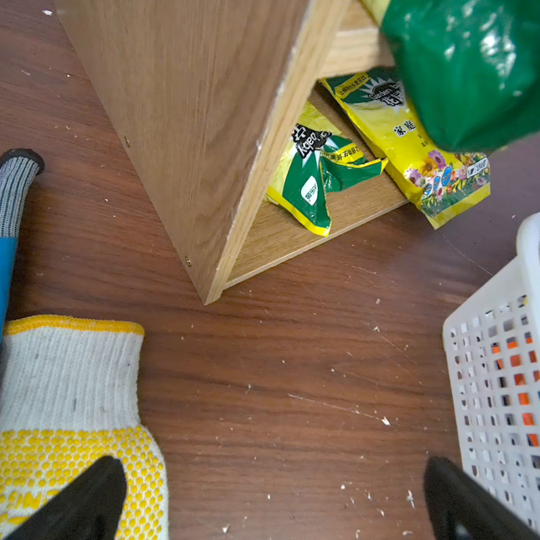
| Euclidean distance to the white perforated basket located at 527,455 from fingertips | 17 cm |
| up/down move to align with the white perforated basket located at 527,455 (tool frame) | down: 8 cm |
